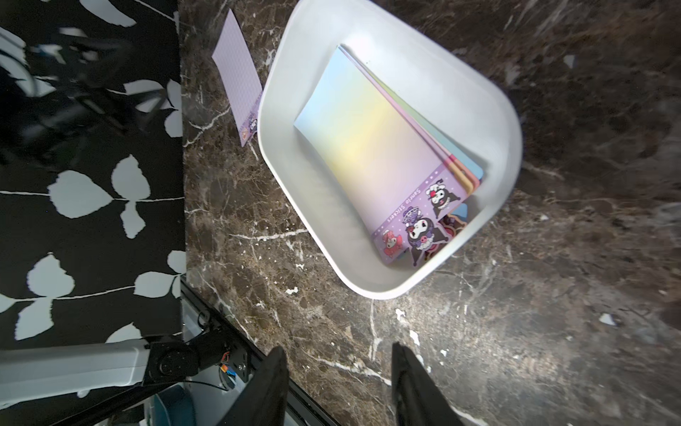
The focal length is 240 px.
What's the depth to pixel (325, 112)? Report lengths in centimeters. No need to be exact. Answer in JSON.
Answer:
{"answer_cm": 28}
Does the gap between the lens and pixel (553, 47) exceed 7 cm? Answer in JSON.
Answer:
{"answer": true}
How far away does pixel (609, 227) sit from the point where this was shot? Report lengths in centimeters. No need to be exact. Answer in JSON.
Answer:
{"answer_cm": 15}
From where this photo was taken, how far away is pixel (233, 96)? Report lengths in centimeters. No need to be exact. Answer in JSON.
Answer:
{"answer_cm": 44}
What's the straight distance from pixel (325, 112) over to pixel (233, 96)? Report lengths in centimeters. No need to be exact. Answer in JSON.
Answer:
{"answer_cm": 26}
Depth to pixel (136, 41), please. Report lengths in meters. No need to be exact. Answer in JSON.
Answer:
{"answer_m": 0.58}
